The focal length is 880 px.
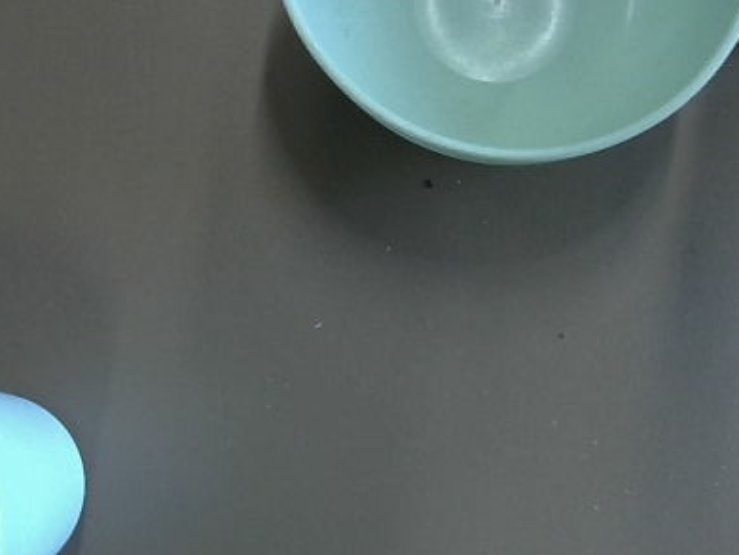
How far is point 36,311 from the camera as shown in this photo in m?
0.287

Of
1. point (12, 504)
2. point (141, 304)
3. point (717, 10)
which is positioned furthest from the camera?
point (141, 304)

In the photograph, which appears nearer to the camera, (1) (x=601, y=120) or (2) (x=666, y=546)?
(1) (x=601, y=120)

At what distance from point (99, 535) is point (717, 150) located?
0.235 m

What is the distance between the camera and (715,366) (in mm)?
277

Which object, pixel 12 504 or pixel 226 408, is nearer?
pixel 12 504

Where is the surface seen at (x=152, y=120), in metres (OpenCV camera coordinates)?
(-0.071, -0.051, 0.293)

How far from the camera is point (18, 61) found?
29.6cm

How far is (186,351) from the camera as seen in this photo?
0.284 m

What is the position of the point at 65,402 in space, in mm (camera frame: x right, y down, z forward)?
(-96, 40, 283)

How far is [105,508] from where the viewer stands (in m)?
0.279

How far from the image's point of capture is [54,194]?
0.954 ft

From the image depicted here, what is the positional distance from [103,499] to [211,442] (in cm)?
3.8

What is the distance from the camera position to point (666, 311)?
0.918 feet

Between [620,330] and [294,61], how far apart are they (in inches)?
5.47

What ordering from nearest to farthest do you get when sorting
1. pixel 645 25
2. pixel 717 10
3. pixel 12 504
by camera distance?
1. pixel 12 504
2. pixel 717 10
3. pixel 645 25

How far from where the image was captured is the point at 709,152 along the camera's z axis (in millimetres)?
286

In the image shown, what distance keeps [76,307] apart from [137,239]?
0.029 meters

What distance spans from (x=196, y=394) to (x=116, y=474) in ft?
0.114

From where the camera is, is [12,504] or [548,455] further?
[548,455]

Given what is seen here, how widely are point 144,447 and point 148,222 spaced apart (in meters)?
0.072

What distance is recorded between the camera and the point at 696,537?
271mm

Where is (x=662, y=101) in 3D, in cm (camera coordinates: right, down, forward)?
(7.9, -4.7, 23.2)
